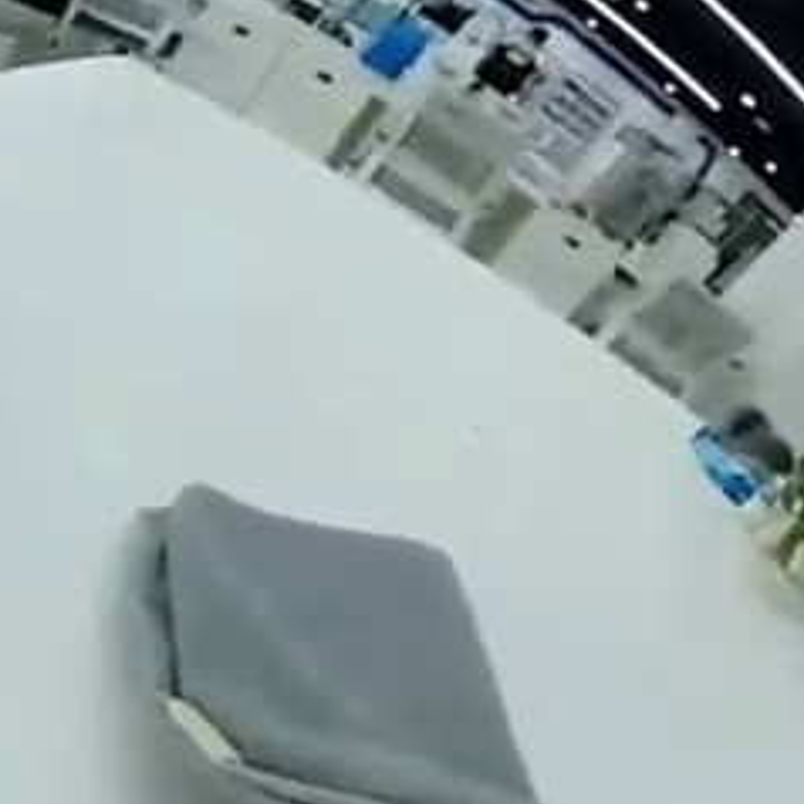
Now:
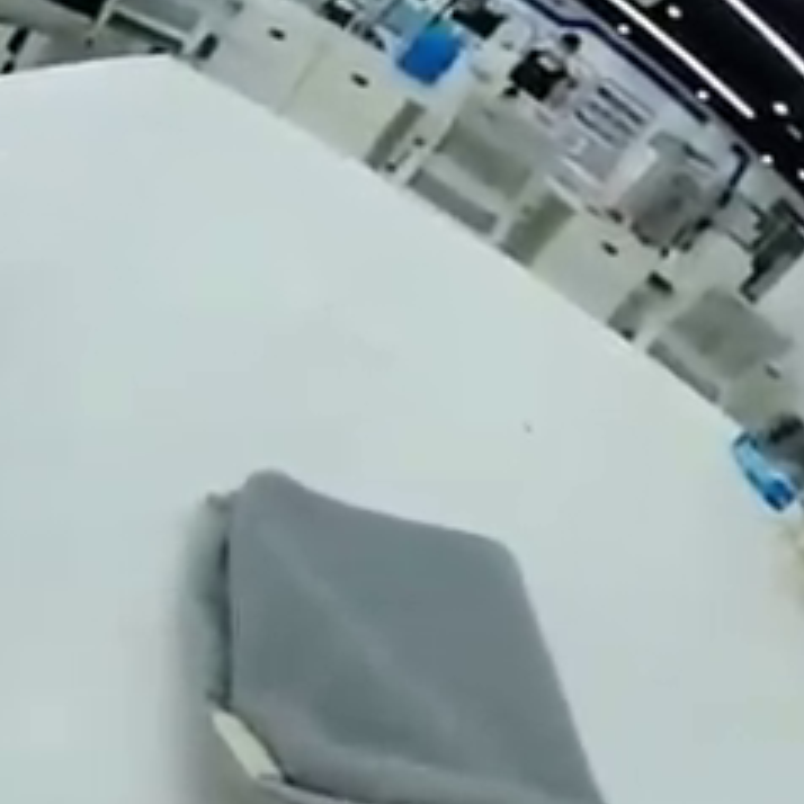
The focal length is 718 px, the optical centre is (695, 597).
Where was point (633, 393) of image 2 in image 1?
[591, 392]
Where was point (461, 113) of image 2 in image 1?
[424, 108]
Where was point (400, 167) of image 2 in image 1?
[363, 163]
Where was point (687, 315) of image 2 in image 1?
[652, 308]
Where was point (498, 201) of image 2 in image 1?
[460, 196]
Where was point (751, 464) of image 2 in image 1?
[711, 458]
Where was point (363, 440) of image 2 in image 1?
[304, 445]
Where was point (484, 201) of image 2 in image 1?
[447, 197]
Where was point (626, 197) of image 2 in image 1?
[591, 191]
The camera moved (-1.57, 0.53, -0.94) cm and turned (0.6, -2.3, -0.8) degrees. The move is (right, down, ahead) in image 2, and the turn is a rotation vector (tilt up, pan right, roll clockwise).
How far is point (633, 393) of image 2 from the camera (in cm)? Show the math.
Same point in image 1: (591, 392)
Lens distortion: too large to triangulate
Estimated depth ≈ 95.3 cm
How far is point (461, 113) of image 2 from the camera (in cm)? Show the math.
Same point in image 1: (424, 108)
Lens distortion: too large to triangulate
Estimated depth ≈ 212.0 cm
